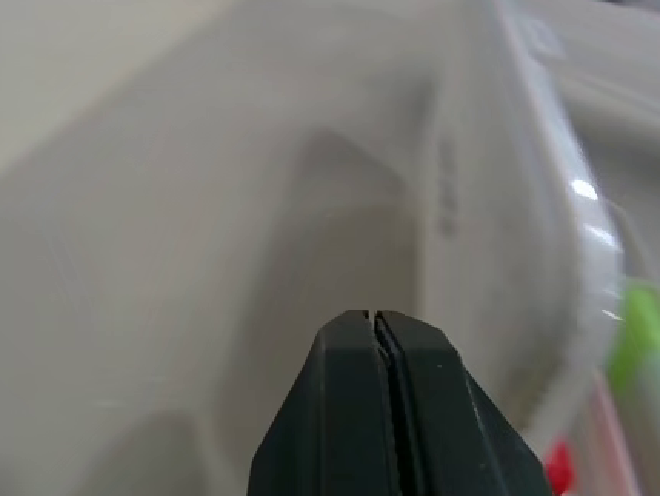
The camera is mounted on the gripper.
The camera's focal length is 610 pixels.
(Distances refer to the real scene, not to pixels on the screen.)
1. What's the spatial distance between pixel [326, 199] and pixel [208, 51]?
around 14.5 centimeters
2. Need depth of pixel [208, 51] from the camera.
around 34.2 centimeters
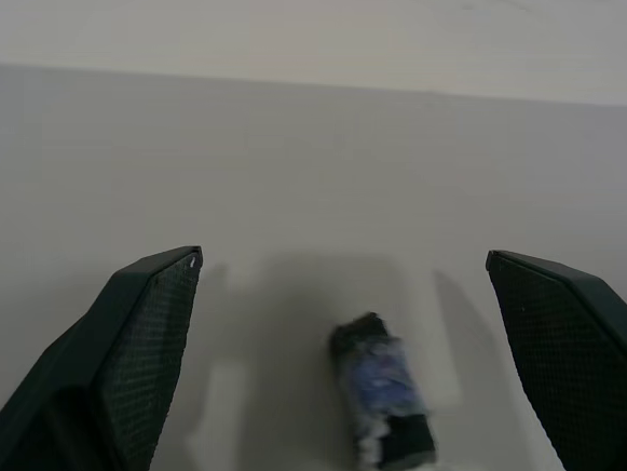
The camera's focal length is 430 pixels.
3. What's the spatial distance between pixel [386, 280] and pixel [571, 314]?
around 6.6 centimeters
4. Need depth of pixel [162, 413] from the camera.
around 7.7 centimeters
